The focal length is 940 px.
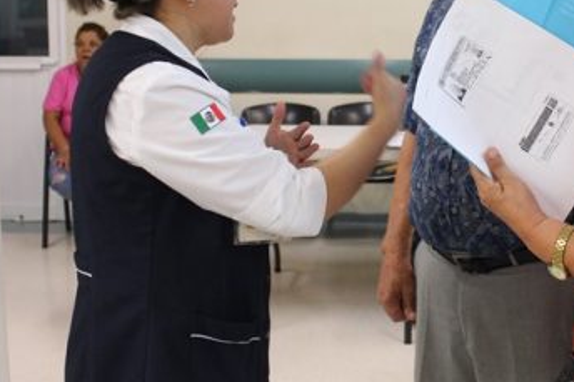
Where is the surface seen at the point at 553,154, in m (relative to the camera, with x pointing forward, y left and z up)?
(1.25, -0.36, 0.05)

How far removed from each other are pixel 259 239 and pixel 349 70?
4303 millimetres

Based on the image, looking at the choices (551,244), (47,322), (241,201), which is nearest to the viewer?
(551,244)

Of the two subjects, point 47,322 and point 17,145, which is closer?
point 47,322

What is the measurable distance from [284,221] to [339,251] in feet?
13.0

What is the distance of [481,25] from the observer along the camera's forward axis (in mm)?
1297

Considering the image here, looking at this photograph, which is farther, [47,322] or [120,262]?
[47,322]

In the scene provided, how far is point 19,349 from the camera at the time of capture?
13.3ft

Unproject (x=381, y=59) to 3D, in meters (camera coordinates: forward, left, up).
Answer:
(1.52, -0.15, 0.22)

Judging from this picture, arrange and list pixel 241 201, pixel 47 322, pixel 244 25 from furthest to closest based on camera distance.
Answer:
pixel 244 25 → pixel 47 322 → pixel 241 201

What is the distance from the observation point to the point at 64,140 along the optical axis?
532cm

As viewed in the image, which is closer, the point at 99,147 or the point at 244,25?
the point at 99,147

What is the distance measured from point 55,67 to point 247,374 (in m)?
4.81

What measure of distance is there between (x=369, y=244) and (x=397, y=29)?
4.40 feet

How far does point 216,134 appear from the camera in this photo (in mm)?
1432

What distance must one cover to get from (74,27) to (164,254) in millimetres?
4765

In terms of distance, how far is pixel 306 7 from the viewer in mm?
5762

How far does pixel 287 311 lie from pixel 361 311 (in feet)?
1.11

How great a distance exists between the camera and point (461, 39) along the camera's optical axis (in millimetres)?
1319

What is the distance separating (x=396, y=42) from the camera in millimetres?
5766

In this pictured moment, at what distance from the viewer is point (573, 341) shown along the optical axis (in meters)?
1.69

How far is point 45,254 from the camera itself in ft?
18.0

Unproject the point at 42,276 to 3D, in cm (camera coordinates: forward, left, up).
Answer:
(507, 124, -43)
